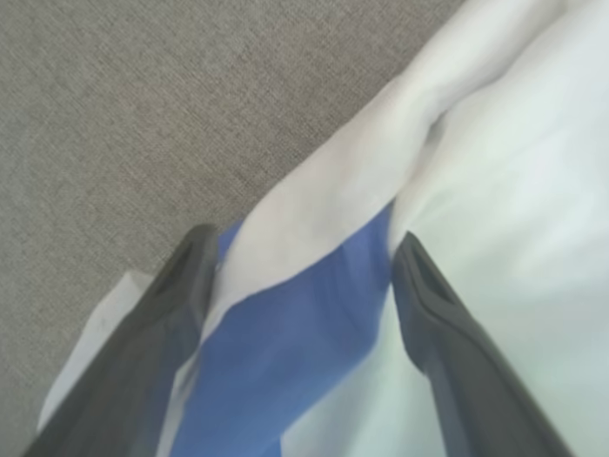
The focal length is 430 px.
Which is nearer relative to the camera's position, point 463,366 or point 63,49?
point 463,366

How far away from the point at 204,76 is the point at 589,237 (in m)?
0.135

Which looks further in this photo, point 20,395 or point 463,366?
point 20,395

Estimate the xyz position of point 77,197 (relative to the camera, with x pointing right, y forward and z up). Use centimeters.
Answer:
(-8.0, 14.6, 1.1)

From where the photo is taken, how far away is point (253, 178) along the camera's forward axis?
14.4cm

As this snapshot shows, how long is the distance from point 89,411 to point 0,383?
12.7 cm

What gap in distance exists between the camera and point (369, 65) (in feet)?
0.466

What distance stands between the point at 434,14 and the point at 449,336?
4.37 inches

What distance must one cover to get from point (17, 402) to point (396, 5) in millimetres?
197

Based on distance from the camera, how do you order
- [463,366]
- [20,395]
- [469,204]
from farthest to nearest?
1. [20,395]
2. [469,204]
3. [463,366]

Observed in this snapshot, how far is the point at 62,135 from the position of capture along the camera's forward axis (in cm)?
14.6

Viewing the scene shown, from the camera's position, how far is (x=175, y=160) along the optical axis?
14.5 cm

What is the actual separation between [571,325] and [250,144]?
116mm

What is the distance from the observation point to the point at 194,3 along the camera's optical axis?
0.470 ft

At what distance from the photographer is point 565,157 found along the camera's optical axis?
0.417 feet

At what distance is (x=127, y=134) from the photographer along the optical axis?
5.71 inches

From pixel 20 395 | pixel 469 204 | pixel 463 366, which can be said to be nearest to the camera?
pixel 463 366

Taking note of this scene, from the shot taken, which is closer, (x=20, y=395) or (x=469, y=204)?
(x=469, y=204)

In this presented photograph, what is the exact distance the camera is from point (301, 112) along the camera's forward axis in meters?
0.143

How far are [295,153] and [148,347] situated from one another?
0.086 metres

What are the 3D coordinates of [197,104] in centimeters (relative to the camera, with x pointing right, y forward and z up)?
(-3.7, 14.4, 4.3)

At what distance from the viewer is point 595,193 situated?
13.3 centimetres

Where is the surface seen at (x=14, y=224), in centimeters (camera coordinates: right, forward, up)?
(-10.4, 14.8, 0.1)
